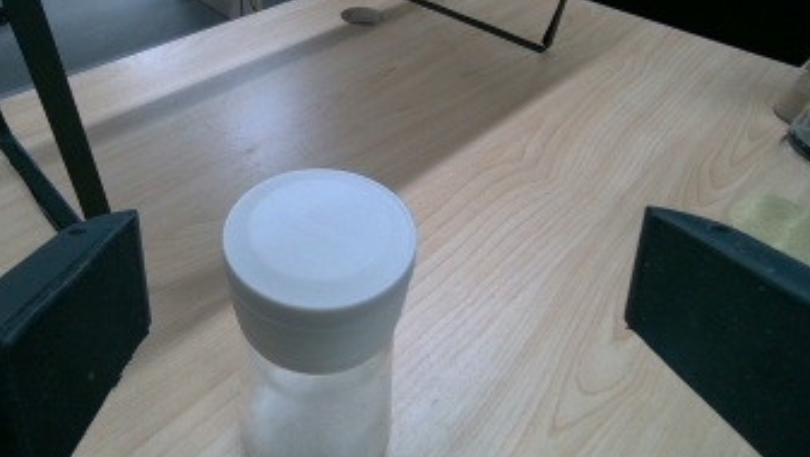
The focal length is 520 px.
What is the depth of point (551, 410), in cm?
29.0
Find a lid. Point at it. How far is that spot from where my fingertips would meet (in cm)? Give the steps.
Where the fingertips would meet: at (373, 233), depth ≈ 11.4 cm
Lid: at (320, 239), depth ≈ 17.2 cm
Forward = object depth - fingertip depth = 17.2 - 11.4 = 5.8 cm
Right of the fingertips ≈ -1.2 cm
Down from the fingertips ≈ 0.6 cm
Straight-line distance = √(forward² + right² + down²) = √(5.8² + (-1.2)² + 0.6²) = 6.0 cm
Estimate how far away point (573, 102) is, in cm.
53.3
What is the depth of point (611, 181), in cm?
44.0
